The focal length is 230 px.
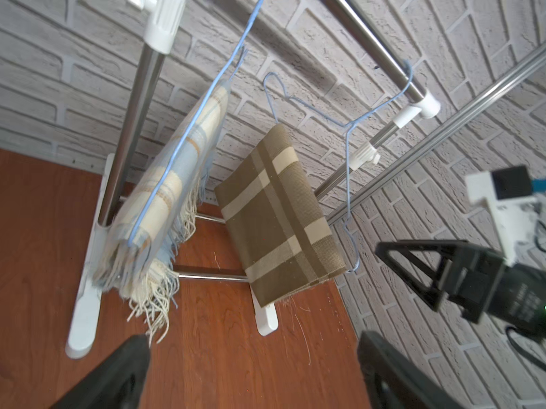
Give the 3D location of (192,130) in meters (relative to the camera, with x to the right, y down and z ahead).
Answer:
(-0.107, -0.091, 0.298)

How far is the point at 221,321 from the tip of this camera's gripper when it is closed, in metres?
0.455

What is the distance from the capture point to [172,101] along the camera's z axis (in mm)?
482

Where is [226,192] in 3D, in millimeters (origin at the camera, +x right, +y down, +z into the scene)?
(-116, -26, 551)

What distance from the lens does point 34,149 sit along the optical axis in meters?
0.455

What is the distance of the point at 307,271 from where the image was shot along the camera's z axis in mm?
414

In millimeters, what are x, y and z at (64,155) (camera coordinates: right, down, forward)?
(-474, -105, 488)

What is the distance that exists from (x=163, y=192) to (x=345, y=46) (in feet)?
1.519

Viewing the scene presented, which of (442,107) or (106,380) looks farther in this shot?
(442,107)

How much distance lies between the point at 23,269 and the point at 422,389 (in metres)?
0.515

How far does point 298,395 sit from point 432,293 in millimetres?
433

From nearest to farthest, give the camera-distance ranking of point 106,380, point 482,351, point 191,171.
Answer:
point 106,380, point 191,171, point 482,351

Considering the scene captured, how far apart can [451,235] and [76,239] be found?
0.909 metres

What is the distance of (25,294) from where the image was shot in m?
0.318

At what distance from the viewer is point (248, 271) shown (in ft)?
1.635

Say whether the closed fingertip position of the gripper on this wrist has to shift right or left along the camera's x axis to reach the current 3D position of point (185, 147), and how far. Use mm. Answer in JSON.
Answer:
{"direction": "left", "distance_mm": 103}

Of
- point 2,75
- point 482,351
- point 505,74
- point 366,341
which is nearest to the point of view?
point 366,341

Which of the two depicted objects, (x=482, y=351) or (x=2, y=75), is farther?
(x=482, y=351)

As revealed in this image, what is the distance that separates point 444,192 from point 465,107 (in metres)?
0.228

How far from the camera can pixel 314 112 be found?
1.934 ft

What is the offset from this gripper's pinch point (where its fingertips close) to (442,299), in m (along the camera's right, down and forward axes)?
(0.167, 0.032, 0.136)

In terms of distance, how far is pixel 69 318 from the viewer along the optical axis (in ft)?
1.099

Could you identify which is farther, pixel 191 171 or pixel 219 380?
pixel 219 380

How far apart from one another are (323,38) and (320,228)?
35.1 centimetres

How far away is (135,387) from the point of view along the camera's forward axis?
0.256 ft

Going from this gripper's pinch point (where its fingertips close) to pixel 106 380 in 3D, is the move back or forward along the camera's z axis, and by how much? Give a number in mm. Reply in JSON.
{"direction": "back", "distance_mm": 30}

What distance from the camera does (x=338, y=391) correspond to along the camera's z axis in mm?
589
